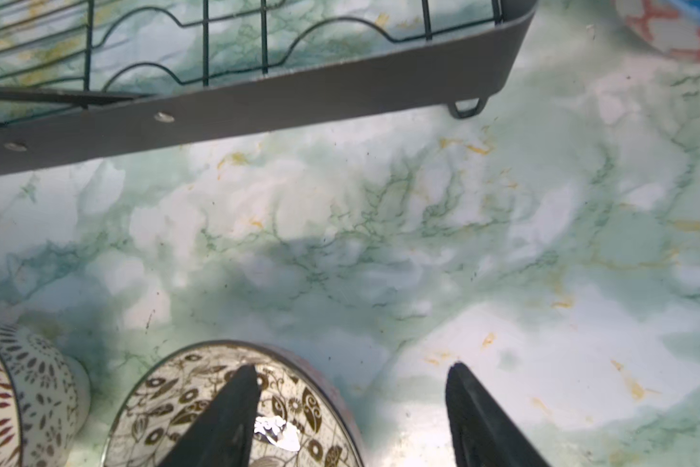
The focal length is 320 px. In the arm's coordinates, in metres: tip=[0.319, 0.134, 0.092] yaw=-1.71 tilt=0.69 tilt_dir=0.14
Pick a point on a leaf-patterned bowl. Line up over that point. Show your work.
Leaf-patterned bowl: pixel (164, 396)
Going straight down, the gripper lands at: (377, 332)
Error right in the image ≈ -0.093 m
Error up in the image ≈ -0.024 m
Image right, in the arm's axes = (cos(yaw), sin(yaw)) = (cos(-1.71), sin(-1.71)) = (-0.139, -0.990)
Image up, in the arm's axes = (-sin(yaw), cos(yaw)) = (0.990, -0.139)
Move = error right × image right + error up × image up = -0.093 × (-0.139, -0.990) + (-0.024) × (0.990, -0.139) = (-0.011, 0.095) m
New position = tip + move = (0.319, 0.134) + (-0.011, 0.095) = (0.308, 0.229) m
Distance to move = √((-0.011)² + 0.095²) = 0.096 m
Lined up before the move (within 0.02 m)? 0.096 ≥ 0.02, so no
